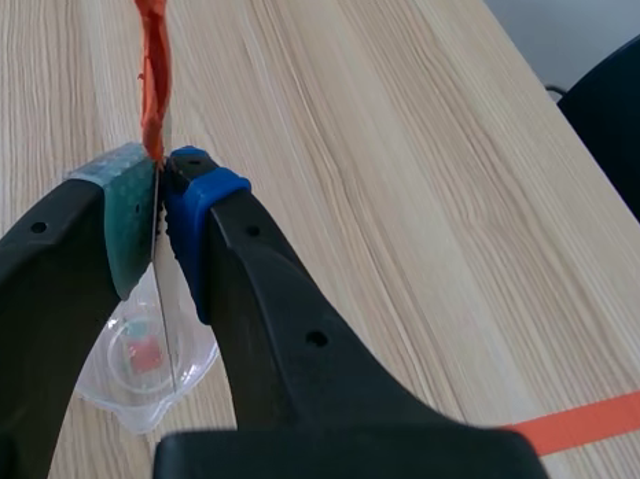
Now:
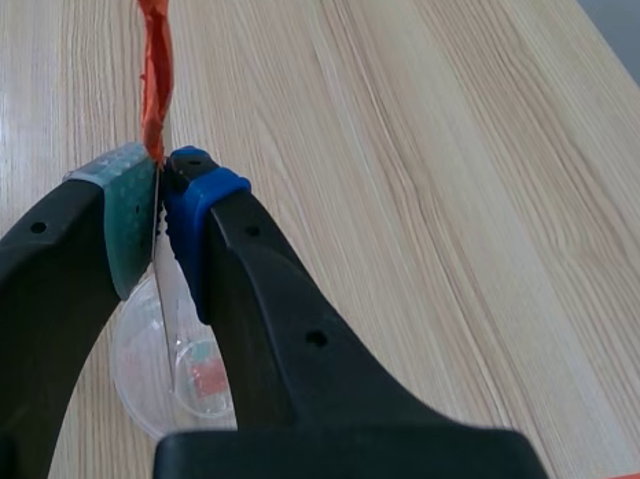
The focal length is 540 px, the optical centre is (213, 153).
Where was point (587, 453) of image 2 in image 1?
[493, 403]
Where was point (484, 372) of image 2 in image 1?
[403, 337]
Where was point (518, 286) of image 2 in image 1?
[433, 257]
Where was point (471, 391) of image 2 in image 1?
[392, 355]
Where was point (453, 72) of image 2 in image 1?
[374, 65]
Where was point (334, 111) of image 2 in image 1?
[263, 102]
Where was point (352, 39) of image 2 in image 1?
[280, 35]
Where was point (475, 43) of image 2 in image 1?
[394, 38]
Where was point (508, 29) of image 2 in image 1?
[423, 26]
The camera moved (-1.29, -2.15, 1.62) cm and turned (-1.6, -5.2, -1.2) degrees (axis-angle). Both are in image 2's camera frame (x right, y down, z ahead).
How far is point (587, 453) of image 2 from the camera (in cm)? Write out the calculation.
Match in image 1: (493, 403)
Lens distortion: too large to triangulate
Estimated depth ≈ 31.7 cm
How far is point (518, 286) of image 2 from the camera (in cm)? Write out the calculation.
Match in image 1: (433, 257)
Lens distortion: small
Corrected for the turn = (433, 257) rotated by (1.6, 5.2, 1.2) degrees = (489, 251)
Shift in y = 251 - 286 = -35 px
Pixels from centre = 251 - 153 = 98 px
Depth = (focal length · move down - pixels from centre · move ahead) / shift = (540 · (-2.15) - 98 · 1.62) / (-35) = (-1161 - 158.76) / (-35) = -1319.76 / (-35) = 37.7 cm
